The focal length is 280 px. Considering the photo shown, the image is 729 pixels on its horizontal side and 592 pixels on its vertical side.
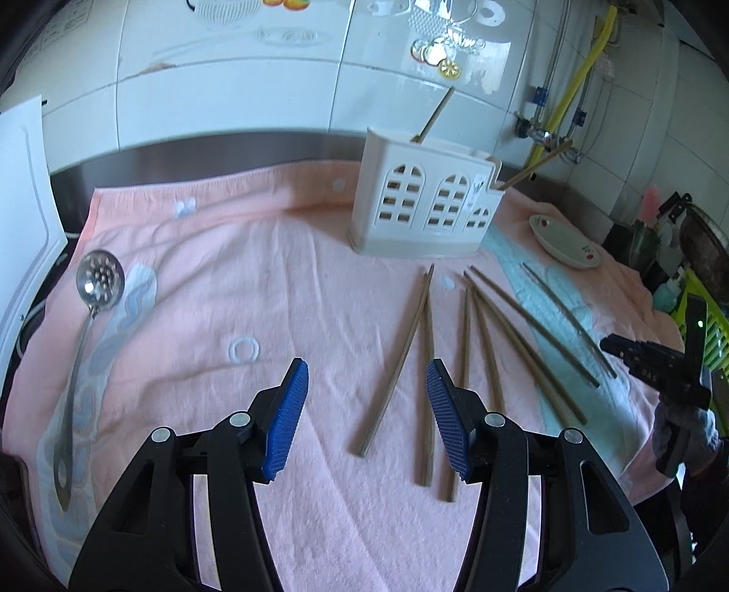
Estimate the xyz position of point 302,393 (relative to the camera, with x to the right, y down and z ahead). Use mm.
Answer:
(-26, 40, 106)

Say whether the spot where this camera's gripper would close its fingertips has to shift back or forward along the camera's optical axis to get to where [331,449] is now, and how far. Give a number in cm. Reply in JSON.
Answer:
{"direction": "forward", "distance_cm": 3.6}

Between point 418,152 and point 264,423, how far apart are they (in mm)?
272

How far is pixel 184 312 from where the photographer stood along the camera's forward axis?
21.6 cm

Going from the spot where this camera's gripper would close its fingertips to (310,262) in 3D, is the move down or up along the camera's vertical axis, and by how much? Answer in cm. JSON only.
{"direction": "up", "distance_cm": 6.9}

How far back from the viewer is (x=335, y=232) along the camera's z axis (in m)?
0.362

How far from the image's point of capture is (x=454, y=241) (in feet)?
1.173

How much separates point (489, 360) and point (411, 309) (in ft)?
0.309

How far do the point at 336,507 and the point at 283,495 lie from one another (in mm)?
34

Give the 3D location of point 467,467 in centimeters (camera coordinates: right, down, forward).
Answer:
(2.8, 4.8, 6.3)

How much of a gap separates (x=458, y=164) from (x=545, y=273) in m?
0.268

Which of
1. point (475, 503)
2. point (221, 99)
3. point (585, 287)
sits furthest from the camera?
point (585, 287)

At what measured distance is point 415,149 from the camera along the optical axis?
25.4cm

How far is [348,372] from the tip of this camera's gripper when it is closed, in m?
0.090

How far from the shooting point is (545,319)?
31.6 cm

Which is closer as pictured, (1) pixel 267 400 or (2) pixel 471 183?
(1) pixel 267 400

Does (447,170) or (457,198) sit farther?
(457,198)

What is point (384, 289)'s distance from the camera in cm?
29.7

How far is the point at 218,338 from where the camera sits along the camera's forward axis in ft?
0.687

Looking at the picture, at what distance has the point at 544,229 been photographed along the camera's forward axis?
0.526 m

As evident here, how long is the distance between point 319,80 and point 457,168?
23.0 cm

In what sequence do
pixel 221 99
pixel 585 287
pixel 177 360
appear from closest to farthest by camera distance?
pixel 177 360 < pixel 221 99 < pixel 585 287

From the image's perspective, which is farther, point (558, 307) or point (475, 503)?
point (558, 307)

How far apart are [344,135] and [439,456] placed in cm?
40.0

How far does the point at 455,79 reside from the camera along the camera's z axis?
1.132 feet

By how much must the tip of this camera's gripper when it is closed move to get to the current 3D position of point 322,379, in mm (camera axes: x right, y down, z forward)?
(-34, 30, 75)

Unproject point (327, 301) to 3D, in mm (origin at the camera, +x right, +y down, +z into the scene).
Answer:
(-38, 7, 266)
